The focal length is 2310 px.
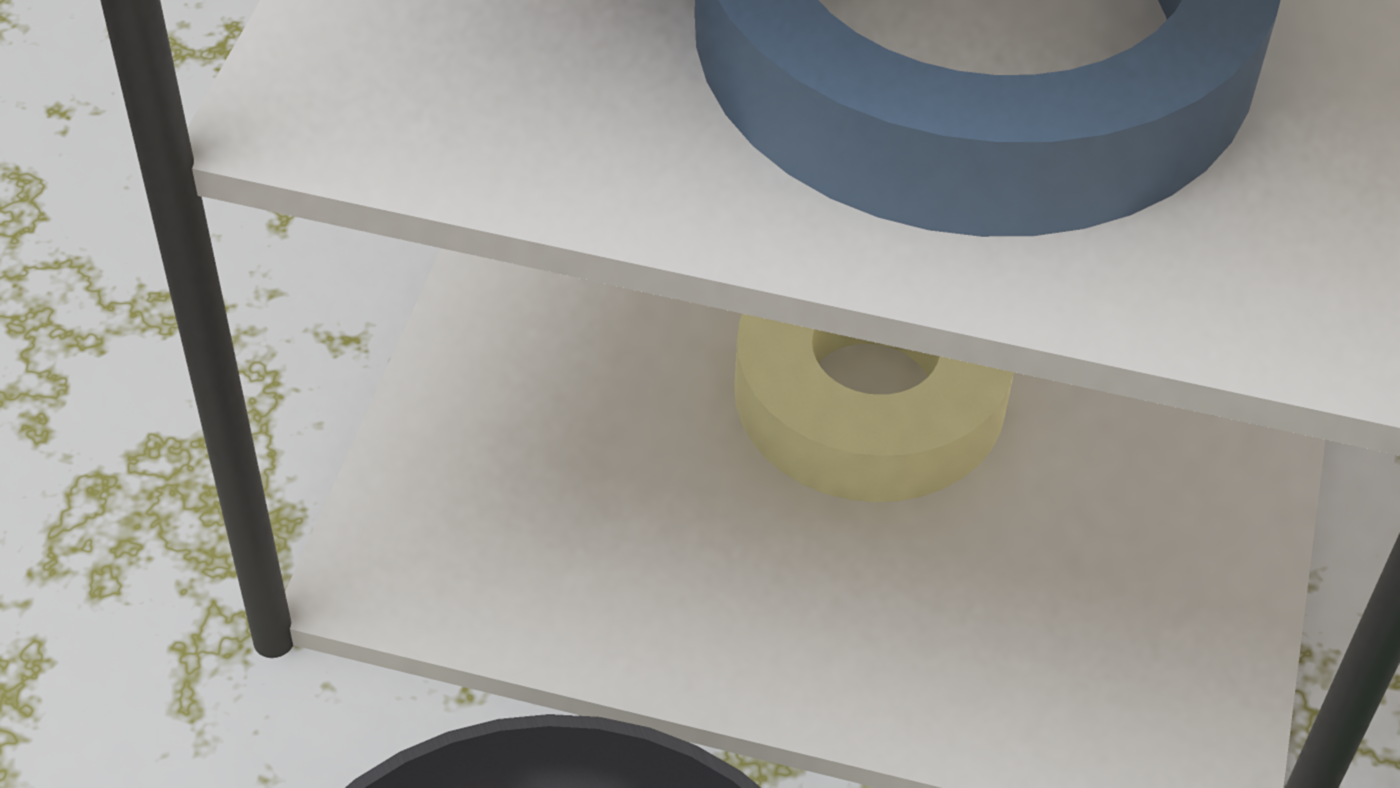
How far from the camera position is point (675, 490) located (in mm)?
570

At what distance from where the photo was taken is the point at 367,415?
0.582 meters

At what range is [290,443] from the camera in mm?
585

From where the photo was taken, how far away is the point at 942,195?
0.409 metres

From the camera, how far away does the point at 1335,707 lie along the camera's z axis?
45.1 centimetres

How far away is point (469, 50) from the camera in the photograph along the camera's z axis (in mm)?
443

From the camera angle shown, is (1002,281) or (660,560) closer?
(1002,281)

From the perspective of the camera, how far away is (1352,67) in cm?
44.5

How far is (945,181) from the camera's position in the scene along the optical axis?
406 millimetres

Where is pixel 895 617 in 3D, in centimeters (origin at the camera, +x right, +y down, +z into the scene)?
(4.6, 5.3, 54.8)

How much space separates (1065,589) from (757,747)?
0.086 metres

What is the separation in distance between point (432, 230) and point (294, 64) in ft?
0.161

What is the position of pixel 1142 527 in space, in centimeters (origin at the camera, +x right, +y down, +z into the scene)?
(10.8, 3.3, 56.6)

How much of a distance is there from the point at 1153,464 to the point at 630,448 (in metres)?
0.131

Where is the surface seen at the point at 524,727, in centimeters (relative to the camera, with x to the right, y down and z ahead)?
(-3.8, 7.2, 49.6)

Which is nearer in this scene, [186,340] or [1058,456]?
[186,340]

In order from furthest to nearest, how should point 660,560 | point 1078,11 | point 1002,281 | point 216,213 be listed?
point 216,213 → point 660,560 → point 1078,11 → point 1002,281

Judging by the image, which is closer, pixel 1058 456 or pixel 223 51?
pixel 1058 456

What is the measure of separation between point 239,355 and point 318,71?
17.9 cm

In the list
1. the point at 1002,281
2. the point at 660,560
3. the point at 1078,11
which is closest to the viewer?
the point at 1002,281

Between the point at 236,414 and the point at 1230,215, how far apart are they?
203 millimetres

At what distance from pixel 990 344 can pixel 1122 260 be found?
0.031m

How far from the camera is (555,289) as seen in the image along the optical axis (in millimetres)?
610
